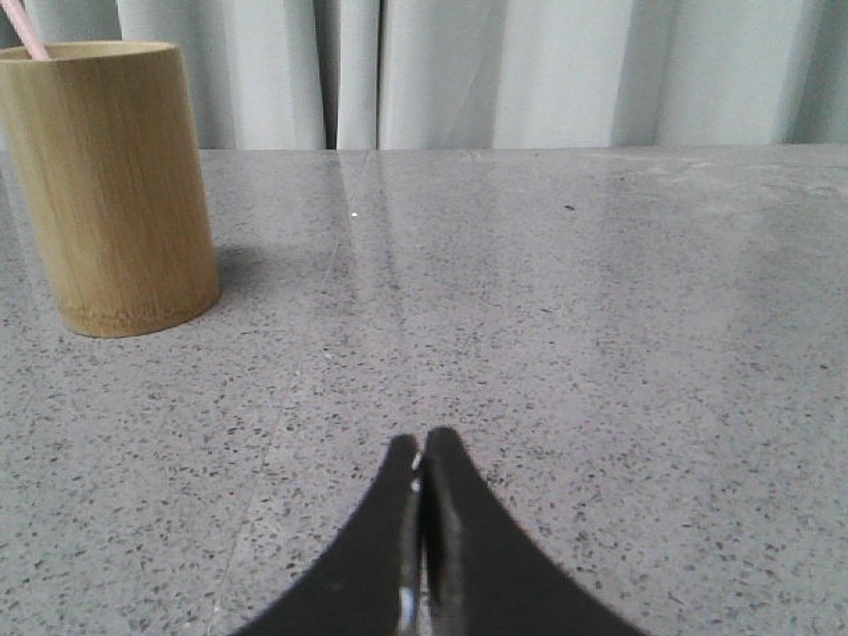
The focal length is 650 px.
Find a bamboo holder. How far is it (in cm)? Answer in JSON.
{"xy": [113, 186], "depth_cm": 28.6}
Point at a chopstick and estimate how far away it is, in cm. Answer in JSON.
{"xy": [24, 29], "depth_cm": 30.3}
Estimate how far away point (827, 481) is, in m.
0.226
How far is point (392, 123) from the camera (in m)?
0.655
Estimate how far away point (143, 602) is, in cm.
18.5
